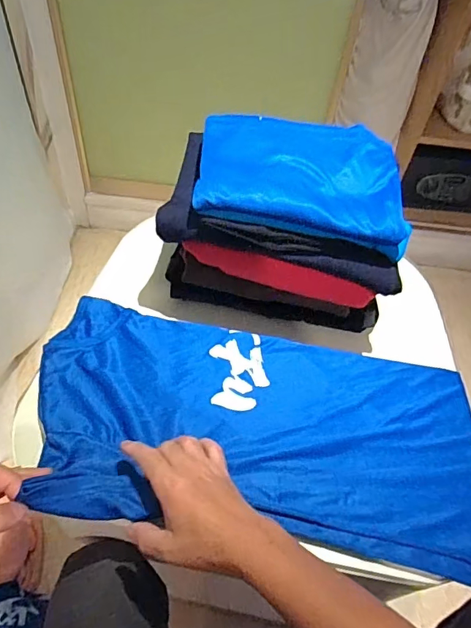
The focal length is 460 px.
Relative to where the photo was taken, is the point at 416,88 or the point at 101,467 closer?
the point at 101,467

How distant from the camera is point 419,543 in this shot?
0.53m

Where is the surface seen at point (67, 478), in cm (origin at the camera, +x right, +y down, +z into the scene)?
(-16.6, 16.2, 45.7)

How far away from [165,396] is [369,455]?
0.27 meters

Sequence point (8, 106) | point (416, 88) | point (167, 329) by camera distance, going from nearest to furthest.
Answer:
point (167, 329)
point (8, 106)
point (416, 88)

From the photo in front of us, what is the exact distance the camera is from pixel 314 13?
1125mm

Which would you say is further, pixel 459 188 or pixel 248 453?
pixel 459 188

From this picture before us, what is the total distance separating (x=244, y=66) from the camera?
127.7cm

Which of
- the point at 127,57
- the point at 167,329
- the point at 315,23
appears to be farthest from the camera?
the point at 127,57

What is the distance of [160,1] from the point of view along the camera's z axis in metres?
1.19

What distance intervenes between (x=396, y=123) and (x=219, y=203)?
1158mm

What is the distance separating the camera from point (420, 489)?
57.1cm

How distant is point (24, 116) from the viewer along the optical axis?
3.663 ft

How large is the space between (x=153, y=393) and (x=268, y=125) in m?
0.40

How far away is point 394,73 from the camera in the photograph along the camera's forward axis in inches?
53.13

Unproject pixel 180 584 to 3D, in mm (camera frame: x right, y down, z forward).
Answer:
(-111, 541, 944)

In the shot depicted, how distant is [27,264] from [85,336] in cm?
69.7

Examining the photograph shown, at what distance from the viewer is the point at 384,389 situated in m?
0.65

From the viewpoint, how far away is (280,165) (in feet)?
1.93

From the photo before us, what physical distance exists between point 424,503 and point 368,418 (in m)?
0.12

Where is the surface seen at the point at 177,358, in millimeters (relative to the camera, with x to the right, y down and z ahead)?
(-80, 61, 636)

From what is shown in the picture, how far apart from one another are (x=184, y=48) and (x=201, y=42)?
4.9cm

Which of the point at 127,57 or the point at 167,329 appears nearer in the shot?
the point at 167,329
